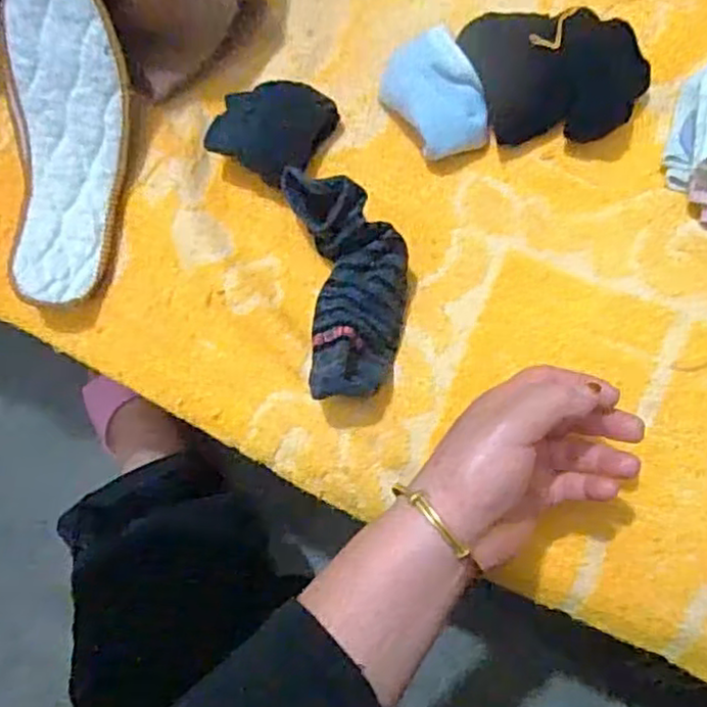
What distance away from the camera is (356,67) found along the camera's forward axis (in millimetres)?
517

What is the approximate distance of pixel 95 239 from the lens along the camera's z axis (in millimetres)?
493

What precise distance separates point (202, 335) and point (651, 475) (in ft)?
0.995

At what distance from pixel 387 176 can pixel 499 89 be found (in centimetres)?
9.1

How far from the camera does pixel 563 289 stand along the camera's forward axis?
0.464 meters

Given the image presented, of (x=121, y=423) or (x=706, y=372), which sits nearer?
(x=706, y=372)

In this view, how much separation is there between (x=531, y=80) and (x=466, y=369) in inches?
7.59

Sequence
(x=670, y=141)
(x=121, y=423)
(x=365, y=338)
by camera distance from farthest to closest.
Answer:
(x=121, y=423), (x=670, y=141), (x=365, y=338)

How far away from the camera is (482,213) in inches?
18.78

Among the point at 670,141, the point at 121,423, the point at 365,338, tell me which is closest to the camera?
the point at 365,338

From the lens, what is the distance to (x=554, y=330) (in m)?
0.460

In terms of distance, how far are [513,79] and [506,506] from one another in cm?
28.9

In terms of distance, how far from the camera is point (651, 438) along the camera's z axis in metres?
0.435

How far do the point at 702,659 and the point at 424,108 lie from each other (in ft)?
1.283

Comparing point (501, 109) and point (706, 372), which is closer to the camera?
point (706, 372)

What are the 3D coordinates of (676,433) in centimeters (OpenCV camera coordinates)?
(20.5, 5.2, 43.3)

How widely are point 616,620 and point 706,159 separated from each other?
29.1cm

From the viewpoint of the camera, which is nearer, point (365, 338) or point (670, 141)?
point (365, 338)

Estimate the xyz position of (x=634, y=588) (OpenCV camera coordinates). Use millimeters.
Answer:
(178, 149, 426)

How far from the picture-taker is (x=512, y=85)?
1.556 feet

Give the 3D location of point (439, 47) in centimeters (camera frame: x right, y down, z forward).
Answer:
(5.7, -19.1, 46.6)

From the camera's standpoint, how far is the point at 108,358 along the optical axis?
19.48 inches

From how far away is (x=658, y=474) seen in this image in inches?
16.97
